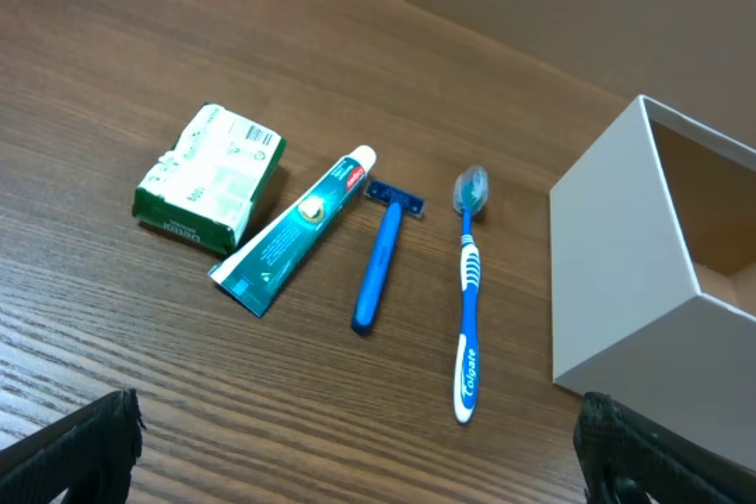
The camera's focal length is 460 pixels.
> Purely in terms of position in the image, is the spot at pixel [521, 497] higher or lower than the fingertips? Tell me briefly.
In the image, the spot at pixel [521, 497] appears lower than the fingertips.
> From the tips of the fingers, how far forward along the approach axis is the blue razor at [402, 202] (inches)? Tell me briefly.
The blue razor at [402, 202]: 9 in.
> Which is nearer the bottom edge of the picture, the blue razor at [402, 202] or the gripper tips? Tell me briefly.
The gripper tips are nearer the bottom of the picture than the blue razor at [402, 202].
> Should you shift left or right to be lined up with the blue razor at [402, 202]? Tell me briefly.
Pretty sure it's right.
